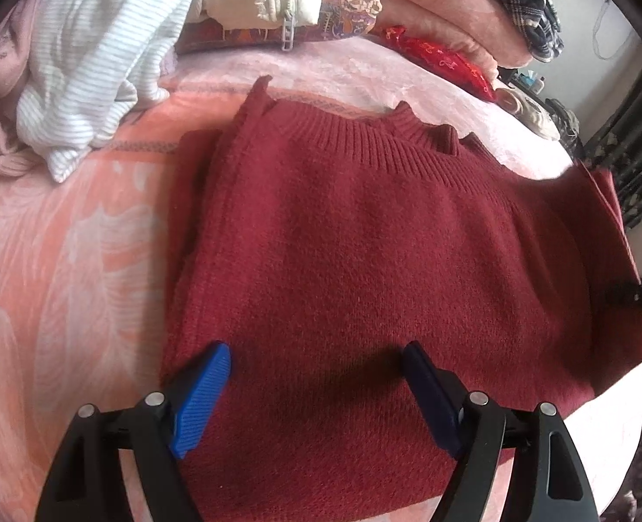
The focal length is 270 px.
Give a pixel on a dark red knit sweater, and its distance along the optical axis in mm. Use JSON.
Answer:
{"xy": [360, 247], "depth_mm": 137}

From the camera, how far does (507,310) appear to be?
5.50 inches

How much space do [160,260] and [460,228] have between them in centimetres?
19.4

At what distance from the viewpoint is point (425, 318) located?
12.8 centimetres

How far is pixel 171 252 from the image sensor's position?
5.14 inches

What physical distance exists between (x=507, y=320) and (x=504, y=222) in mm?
91

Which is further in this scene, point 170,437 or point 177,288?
point 177,288

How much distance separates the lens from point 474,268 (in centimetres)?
15.1

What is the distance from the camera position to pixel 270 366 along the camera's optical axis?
0.107 m

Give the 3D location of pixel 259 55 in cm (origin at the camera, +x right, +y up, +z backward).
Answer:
(-8.3, 28.7, -28.4)

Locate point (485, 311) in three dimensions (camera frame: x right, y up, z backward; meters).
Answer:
(0.100, -0.029, -0.138)

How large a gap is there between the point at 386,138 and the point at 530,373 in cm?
20.4

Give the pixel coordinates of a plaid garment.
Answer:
(529, 11)

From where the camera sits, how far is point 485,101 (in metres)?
0.435

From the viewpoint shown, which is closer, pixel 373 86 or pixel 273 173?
pixel 273 173

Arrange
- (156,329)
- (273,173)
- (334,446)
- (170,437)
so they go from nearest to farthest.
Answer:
1. (170,437)
2. (334,446)
3. (156,329)
4. (273,173)

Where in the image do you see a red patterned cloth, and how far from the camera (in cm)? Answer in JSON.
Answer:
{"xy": [442, 62], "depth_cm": 41.5}

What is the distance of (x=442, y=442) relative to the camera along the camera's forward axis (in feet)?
0.213

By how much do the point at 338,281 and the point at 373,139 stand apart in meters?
0.127

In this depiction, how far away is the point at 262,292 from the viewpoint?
0.391ft
